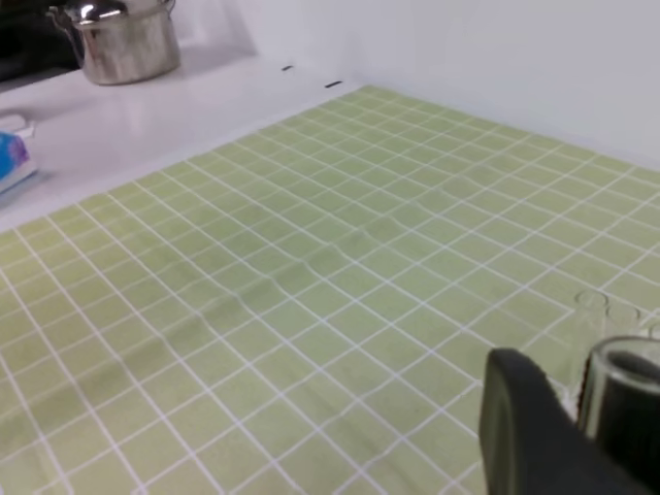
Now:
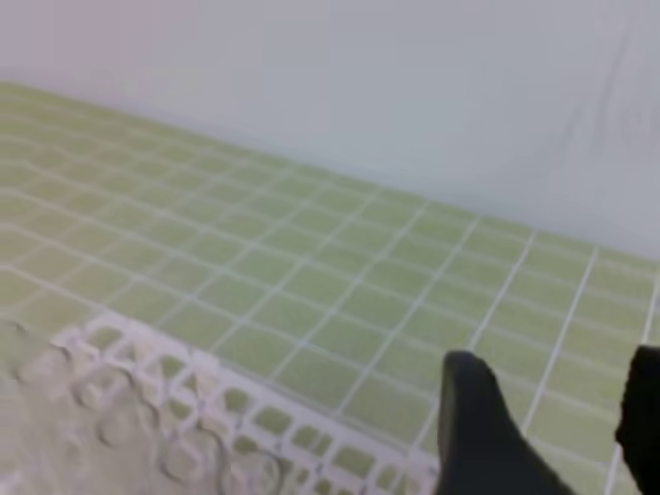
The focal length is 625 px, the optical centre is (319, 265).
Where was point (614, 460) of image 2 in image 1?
out of view
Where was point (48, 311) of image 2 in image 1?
[534, 310]
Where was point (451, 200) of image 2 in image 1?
out of view
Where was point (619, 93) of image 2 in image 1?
out of view
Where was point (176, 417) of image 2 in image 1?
out of view
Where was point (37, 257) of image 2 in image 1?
[507, 261]
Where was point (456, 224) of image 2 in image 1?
out of view
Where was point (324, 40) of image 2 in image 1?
out of view
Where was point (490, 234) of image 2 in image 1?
out of view
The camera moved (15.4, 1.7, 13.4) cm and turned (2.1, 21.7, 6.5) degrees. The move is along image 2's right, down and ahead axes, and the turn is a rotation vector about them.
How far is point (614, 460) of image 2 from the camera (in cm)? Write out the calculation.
Match in image 1: out of view, so can't triangulate
Estimated depth ≈ 32.2 cm
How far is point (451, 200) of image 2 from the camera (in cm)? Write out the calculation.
Match in image 1: out of view, so can't triangulate
Estimated depth ≈ 54.2 cm
